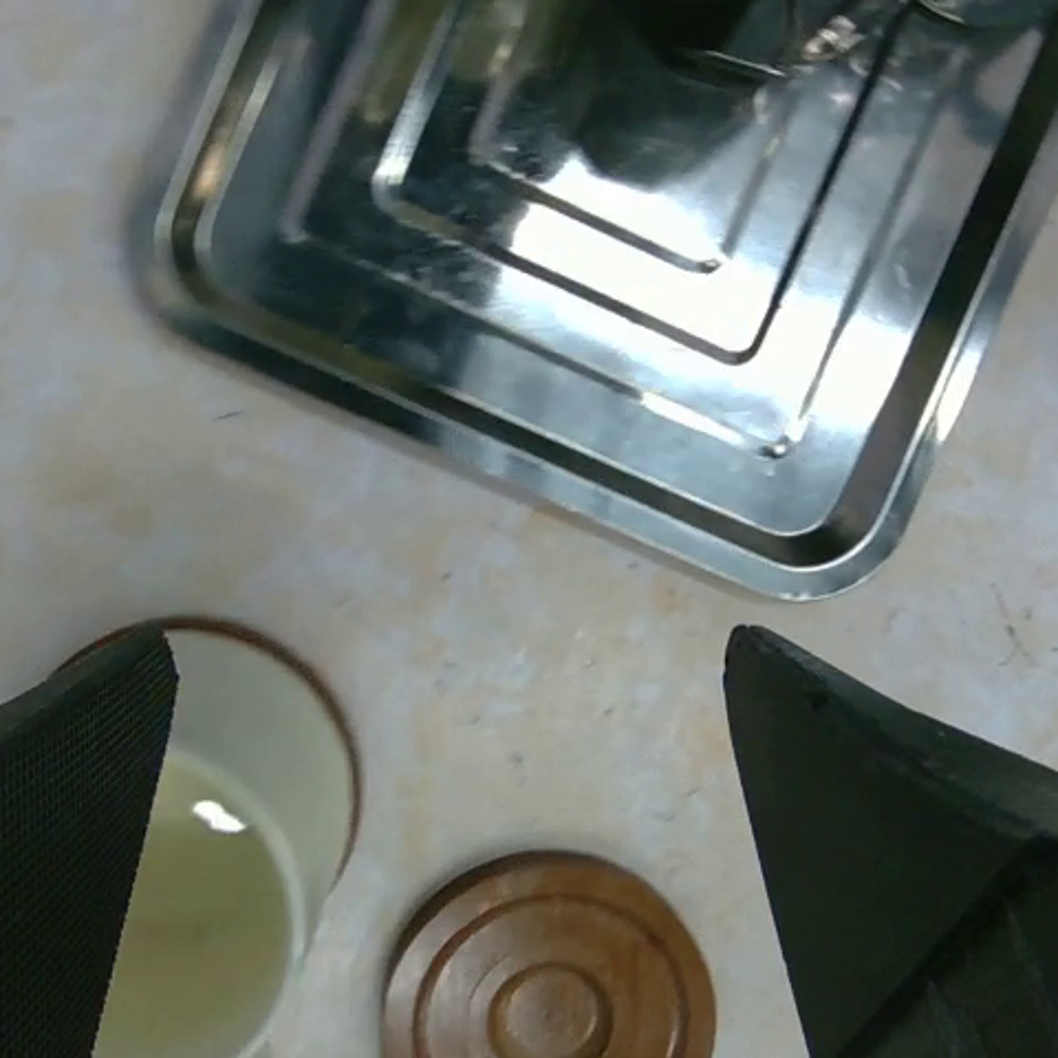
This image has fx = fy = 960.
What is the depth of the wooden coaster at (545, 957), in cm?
30.9
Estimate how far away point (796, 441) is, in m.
0.307
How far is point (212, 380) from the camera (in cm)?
29.6
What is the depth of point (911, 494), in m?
0.305
